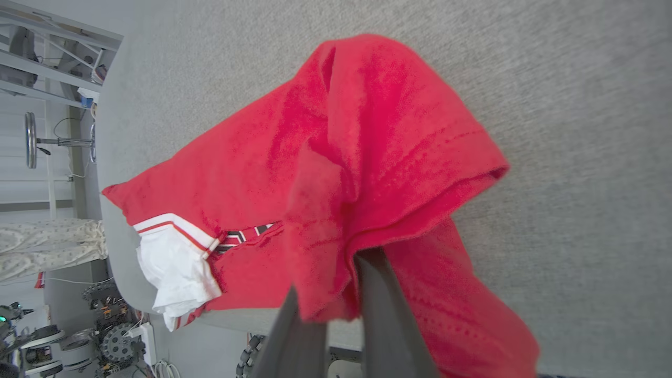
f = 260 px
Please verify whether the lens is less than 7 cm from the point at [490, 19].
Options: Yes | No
No
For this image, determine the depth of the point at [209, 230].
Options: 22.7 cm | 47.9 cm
22.7 cm
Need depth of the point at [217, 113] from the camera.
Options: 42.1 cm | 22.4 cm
22.4 cm
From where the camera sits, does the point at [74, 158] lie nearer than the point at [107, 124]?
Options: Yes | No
No
